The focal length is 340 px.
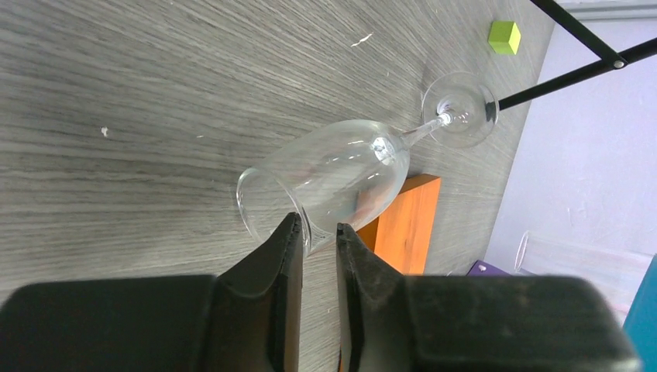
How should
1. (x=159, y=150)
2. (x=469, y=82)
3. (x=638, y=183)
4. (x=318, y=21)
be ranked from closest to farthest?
(x=159, y=150) → (x=318, y=21) → (x=469, y=82) → (x=638, y=183)

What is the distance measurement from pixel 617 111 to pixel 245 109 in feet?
2.783

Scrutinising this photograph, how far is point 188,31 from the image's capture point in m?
0.129

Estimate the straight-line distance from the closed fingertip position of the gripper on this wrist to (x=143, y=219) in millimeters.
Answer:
73

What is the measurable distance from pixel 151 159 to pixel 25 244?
0.047 metres

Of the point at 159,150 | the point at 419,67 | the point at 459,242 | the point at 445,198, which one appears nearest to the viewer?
the point at 159,150

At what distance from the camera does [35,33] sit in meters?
0.096

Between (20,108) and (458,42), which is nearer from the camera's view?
(20,108)

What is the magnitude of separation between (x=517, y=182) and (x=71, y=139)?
86.9 cm

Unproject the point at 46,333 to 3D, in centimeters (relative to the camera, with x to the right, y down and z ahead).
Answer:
(-2.6, 1.4, 3.1)

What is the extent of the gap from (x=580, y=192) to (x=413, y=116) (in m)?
0.643

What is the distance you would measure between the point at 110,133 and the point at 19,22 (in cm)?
3.7

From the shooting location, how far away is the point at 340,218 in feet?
0.622

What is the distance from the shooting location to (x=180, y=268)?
0.153 m

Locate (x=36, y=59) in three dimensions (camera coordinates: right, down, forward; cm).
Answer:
(-8.6, -3.7, 9.7)

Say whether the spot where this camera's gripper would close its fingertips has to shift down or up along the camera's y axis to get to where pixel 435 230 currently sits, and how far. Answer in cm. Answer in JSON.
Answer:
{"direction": "down", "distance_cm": 3.9}

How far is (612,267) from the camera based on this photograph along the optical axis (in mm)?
692

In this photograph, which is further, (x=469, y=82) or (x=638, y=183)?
(x=638, y=183)

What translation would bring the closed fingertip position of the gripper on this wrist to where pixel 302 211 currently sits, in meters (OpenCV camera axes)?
(-0.011, -0.005, 0.029)

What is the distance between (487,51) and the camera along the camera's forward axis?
418mm

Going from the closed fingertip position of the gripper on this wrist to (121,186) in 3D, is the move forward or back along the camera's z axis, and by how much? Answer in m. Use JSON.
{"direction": "back", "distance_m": 0.025}

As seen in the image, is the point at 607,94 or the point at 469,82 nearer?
the point at 469,82

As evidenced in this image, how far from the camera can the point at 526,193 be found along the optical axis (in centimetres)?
78.3

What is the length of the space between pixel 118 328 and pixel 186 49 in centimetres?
12.5

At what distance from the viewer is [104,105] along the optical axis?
11.4 cm

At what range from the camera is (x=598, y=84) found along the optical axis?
714 mm

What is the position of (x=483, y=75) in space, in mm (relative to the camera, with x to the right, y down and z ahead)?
(199, -143, 429)
